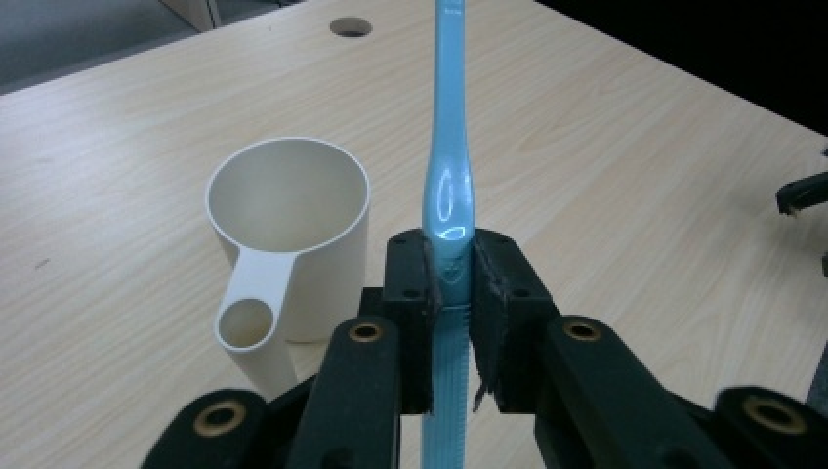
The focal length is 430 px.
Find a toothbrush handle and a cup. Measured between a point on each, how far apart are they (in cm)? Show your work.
Toothbrush handle: pixel (448, 206), depth ≈ 9.2 cm
Cup: pixel (288, 235), depth ≈ 25.1 cm
Offset in the image plane ≈ 8.2 cm
Depth offset = 25.1 - 9.2 = 15.9 cm
Distance = sqrt(offset in the image plane^2 + depth offset^2) = sqrt(8.2^2 + 15.9^2) = 17.9 cm
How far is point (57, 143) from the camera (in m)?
0.330
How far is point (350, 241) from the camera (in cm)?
19.2
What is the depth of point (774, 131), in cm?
43.4
